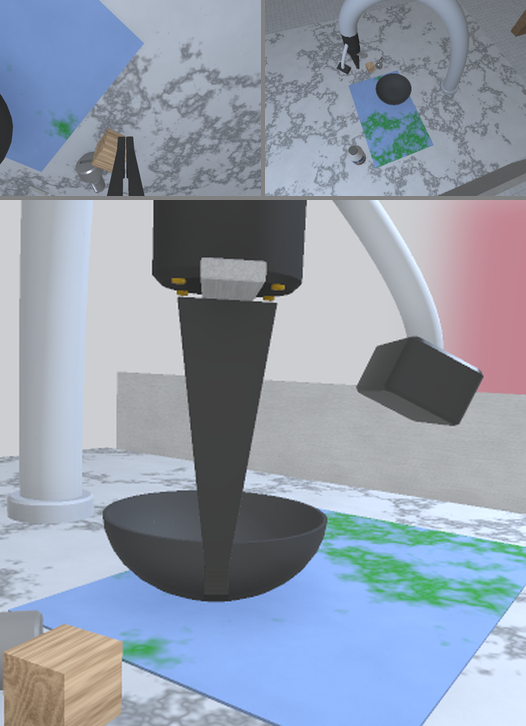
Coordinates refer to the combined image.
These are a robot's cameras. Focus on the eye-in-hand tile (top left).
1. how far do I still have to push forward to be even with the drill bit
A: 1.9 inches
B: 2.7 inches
B
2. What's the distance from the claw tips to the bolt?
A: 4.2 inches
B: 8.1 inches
A
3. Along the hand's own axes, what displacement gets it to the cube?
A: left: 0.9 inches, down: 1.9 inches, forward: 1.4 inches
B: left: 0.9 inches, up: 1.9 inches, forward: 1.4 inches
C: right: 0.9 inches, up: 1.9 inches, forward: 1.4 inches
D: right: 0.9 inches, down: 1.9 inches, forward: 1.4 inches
A
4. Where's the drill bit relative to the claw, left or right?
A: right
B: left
B
